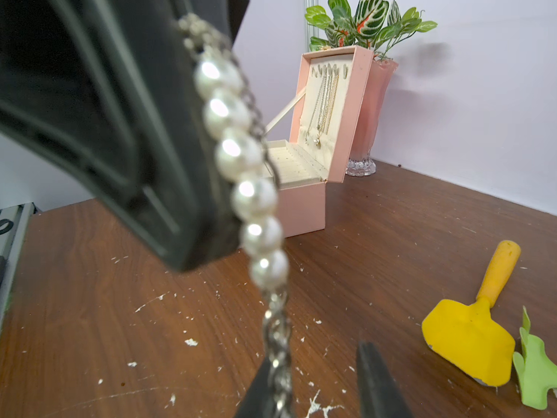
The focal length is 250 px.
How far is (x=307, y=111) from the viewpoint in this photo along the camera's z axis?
1.690ft

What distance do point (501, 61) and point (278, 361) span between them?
2.007 feet

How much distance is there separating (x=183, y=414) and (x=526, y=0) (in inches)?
27.77

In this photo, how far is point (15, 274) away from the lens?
402 millimetres

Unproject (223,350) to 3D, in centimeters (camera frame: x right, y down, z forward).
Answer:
(-5.1, 12.9, 25.9)

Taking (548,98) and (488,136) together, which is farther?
(488,136)

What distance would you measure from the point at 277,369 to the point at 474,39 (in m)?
0.634

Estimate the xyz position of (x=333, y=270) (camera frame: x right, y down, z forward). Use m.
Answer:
(0.078, 0.078, 0.336)

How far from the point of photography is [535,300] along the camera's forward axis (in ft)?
0.824

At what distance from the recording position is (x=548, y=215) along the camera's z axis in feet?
1.259

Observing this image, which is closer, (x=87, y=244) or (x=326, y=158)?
(x=326, y=158)

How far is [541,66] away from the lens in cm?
36.4

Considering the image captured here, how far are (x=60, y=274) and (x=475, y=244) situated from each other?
598 millimetres

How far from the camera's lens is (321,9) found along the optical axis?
0.462 metres

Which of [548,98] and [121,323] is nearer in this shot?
[121,323]

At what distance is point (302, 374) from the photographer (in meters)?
0.227

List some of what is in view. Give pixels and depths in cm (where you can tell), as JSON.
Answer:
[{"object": "green rake", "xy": [551, 379], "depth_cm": 18.1}, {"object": "jewelry chain", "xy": [251, 197]}, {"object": "yellow spade", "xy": [469, 345], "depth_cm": 21.3}]

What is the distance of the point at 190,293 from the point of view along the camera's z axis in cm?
33.1
